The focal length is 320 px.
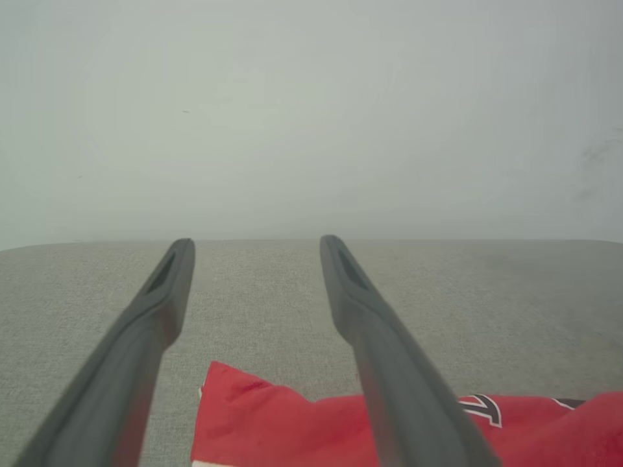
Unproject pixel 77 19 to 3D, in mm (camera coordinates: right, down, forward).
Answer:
(-360, -334, 429)

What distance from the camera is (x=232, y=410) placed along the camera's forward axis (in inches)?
8.21

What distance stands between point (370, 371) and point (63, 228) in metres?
0.729

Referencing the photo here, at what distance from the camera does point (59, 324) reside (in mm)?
279

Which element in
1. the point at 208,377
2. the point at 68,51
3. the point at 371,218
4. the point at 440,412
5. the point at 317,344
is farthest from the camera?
the point at 371,218

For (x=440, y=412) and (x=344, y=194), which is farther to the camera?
(x=344, y=194)

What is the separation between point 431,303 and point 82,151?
2.000 ft

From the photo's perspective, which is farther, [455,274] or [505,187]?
[505,187]

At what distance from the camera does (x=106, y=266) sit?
0.374 meters

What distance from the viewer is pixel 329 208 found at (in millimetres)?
660

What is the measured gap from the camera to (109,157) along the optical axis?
536 mm

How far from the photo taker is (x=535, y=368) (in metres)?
0.296

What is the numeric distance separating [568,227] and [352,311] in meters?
0.927

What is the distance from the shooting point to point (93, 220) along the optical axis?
58.7cm

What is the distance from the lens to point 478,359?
29.8 cm

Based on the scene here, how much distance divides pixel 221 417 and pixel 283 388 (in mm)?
45

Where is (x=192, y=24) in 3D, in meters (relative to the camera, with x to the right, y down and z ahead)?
(-0.186, -0.330, 0.464)
